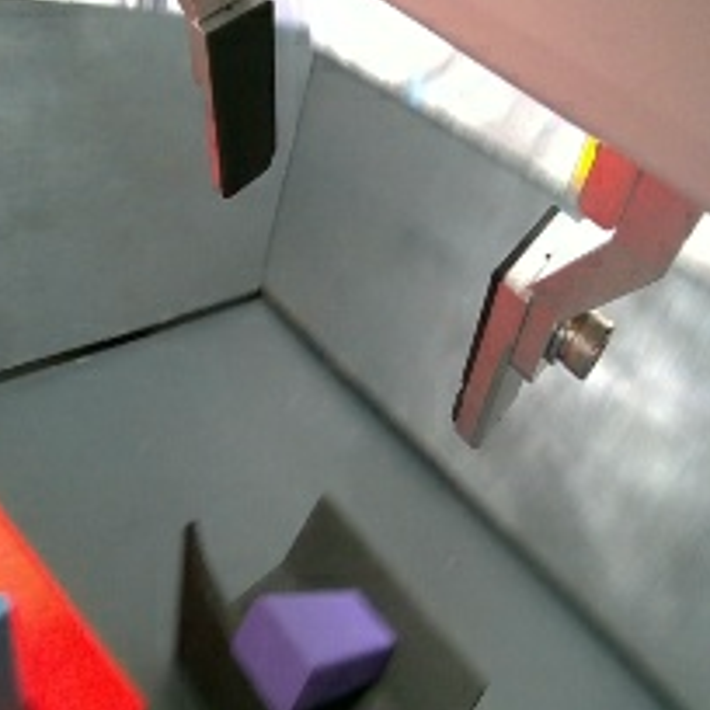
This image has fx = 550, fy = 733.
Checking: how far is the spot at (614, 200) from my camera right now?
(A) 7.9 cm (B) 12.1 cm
B

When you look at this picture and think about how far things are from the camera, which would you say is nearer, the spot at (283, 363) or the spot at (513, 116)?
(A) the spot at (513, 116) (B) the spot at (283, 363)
B

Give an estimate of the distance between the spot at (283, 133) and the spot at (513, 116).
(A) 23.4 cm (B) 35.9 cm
A

